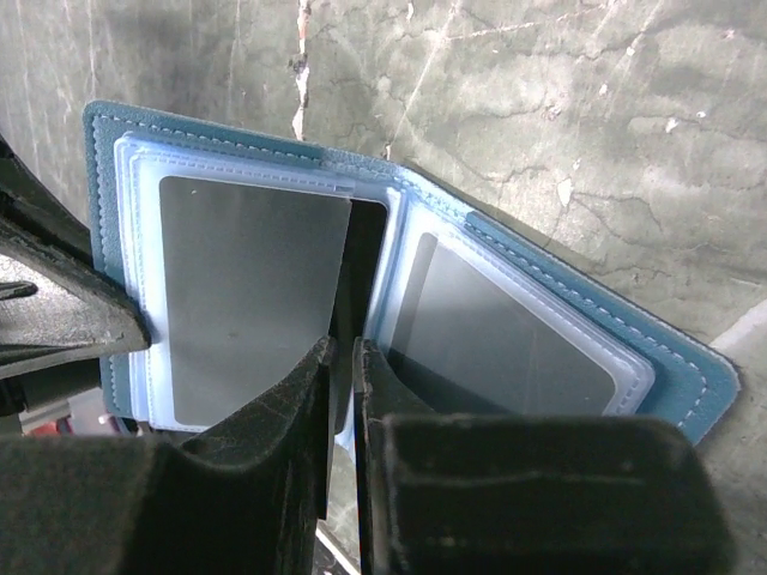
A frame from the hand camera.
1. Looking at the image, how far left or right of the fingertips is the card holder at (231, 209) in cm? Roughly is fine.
left: 3 centimetres
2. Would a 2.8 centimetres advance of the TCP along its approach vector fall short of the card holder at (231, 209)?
no
